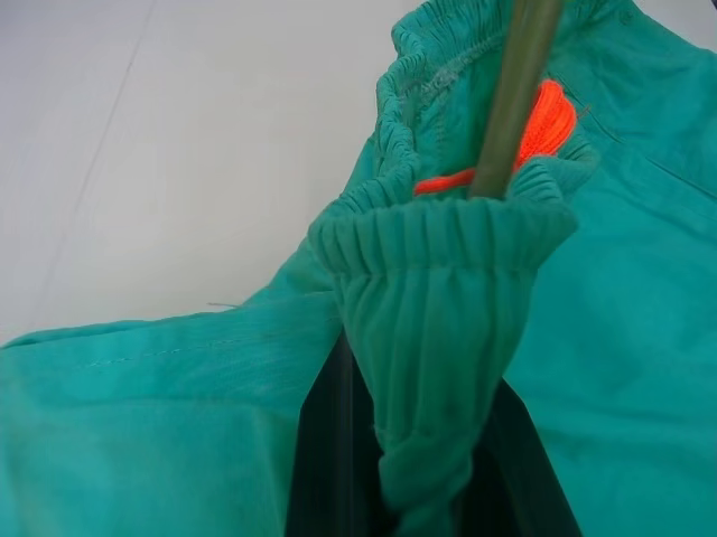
- camera-nearest of the surface at column 295, row 130 and the surface at column 440, row 75: the surface at column 440, row 75
- camera-nearest of the surface at column 18, row 231 and the surface at column 259, row 234: the surface at column 259, row 234
- camera-to-surface at column 299, row 135 distance: 10.1 inches
